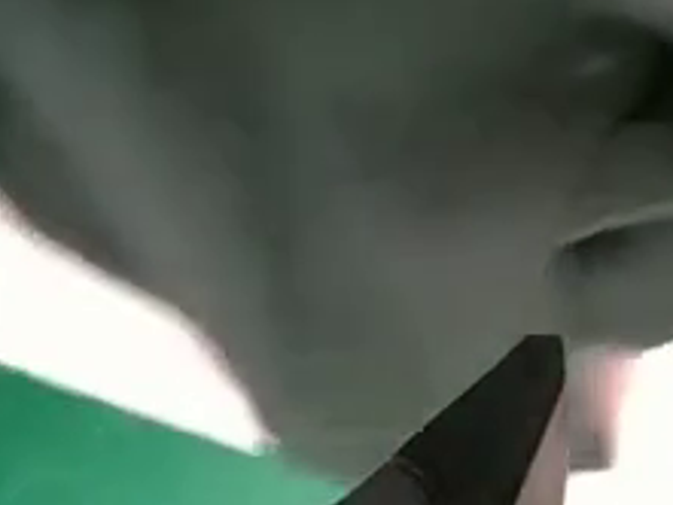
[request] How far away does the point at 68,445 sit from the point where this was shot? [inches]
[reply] 10.8 inches
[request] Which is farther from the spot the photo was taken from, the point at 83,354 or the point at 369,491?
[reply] The point at 83,354
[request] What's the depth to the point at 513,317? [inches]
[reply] 7.8 inches
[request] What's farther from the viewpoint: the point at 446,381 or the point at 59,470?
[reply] The point at 59,470
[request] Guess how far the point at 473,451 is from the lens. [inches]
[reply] 3.0 inches
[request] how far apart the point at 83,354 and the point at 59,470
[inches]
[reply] 1.6 inches
